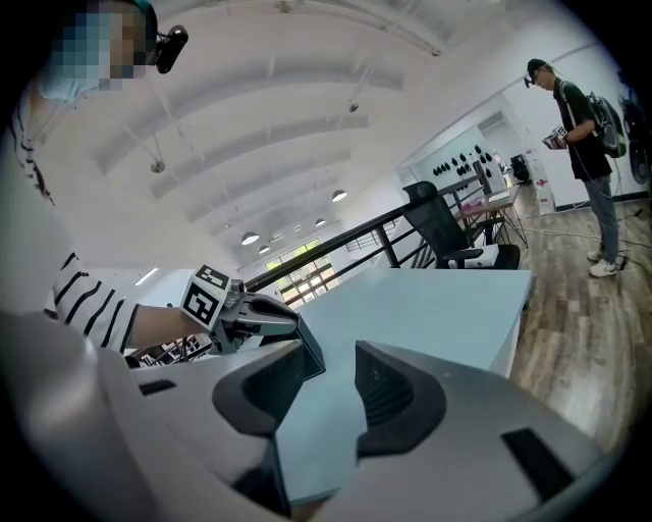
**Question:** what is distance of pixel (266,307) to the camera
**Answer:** Its depth is about 0.9 ft.

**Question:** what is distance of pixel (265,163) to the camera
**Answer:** Its depth is about 11.3 ft.

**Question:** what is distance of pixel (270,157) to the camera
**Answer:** Its depth is about 10.9 ft.

